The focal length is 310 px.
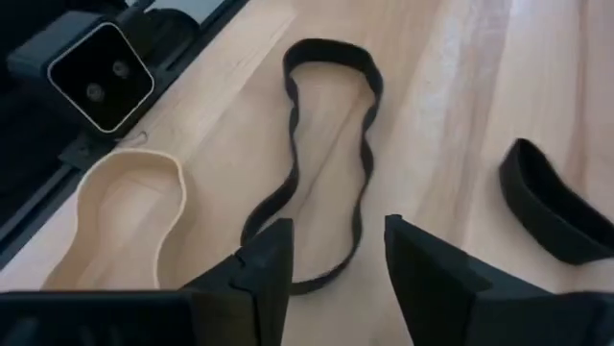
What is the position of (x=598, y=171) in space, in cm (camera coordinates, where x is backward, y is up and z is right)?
(-15.1, 0.1, 14.2)

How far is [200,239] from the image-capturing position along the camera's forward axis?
0.464 feet

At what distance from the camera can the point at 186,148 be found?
0.17m

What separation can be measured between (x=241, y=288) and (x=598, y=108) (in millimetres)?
215

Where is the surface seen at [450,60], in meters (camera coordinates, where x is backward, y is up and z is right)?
(-0.196, 0.072, 0.090)

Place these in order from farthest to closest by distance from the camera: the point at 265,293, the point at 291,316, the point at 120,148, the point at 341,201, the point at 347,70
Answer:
the point at 347,70
the point at 120,148
the point at 341,201
the point at 291,316
the point at 265,293

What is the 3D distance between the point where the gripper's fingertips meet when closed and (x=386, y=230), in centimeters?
1.7

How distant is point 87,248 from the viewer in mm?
136

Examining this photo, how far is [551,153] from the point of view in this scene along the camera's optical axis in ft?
0.52

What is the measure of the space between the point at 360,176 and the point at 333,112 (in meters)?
0.04

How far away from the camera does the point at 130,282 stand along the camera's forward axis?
132mm

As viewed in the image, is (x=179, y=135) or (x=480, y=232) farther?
(x=179, y=135)

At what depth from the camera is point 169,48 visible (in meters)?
0.20

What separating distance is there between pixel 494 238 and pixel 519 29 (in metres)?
0.16

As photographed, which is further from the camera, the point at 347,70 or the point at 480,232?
the point at 347,70

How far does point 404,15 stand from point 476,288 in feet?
0.71

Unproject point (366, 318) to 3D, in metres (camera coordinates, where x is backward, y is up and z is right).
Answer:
(-0.122, -0.057, 0.023)

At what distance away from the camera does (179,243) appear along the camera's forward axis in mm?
138

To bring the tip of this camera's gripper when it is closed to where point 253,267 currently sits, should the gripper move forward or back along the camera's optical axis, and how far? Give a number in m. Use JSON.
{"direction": "back", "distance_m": 0.041}

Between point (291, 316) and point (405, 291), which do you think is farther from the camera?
point (291, 316)

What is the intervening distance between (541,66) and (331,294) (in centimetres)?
18.7

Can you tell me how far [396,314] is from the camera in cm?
12.2

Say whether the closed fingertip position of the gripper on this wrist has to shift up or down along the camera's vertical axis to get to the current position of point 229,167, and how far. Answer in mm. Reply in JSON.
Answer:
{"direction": "up", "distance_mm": 22}

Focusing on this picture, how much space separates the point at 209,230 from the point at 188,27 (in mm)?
149

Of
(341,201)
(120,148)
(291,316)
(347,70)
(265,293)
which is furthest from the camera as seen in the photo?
(347,70)

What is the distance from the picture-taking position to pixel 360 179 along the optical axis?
0.506 feet

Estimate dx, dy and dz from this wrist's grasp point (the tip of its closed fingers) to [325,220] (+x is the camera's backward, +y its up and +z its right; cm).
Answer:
(-3.5, -0.3, -0.3)
